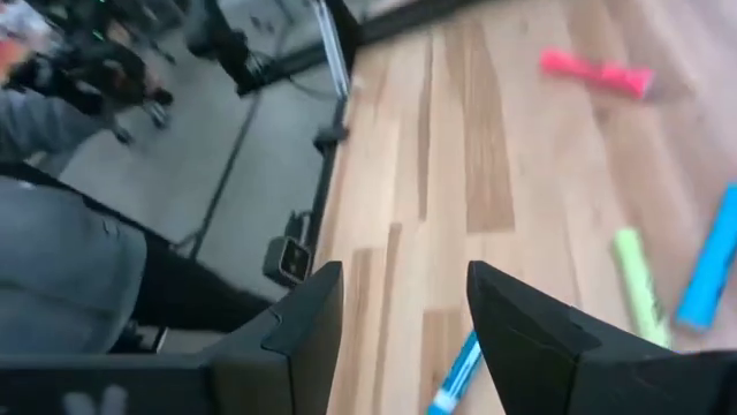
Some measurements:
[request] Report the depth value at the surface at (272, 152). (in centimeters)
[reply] About 210.2 cm.
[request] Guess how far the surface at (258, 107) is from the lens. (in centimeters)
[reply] About 247.7 cm.
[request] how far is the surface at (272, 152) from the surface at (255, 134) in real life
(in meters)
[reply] About 0.302 m.
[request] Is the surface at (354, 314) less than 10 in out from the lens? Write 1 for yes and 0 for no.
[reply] 0
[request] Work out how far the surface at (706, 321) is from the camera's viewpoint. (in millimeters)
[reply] About 241 mm.
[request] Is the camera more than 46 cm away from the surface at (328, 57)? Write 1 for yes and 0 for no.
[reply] 1
